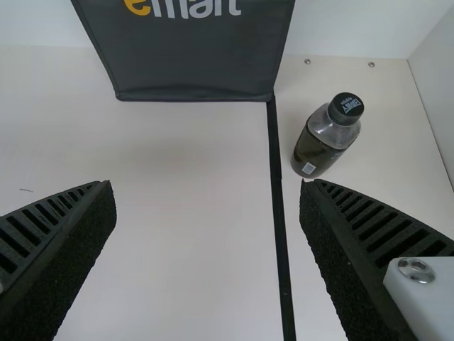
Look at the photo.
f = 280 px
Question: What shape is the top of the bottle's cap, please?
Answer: Round, like a disc

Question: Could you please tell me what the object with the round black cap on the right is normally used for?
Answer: It is a bottle, which is normally used for holding a drink or other liquid.

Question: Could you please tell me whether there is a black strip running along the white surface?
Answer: Yes, a black strip runs along the white surface.

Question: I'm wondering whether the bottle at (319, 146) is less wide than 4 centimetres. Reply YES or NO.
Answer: NO

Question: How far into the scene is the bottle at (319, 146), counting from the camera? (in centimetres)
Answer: About 37.9 centimetres

